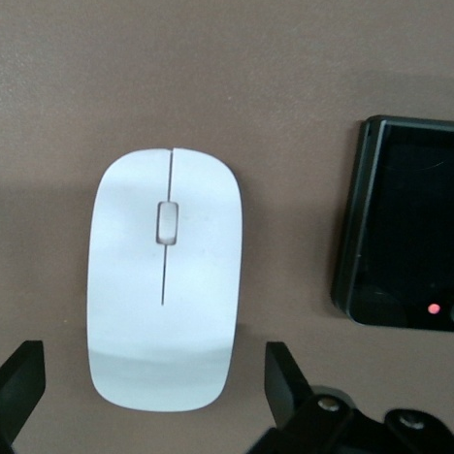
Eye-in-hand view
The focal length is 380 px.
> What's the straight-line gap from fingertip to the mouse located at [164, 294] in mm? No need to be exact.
47 mm
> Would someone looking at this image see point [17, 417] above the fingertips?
no
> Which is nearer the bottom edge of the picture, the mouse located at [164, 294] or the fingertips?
the fingertips
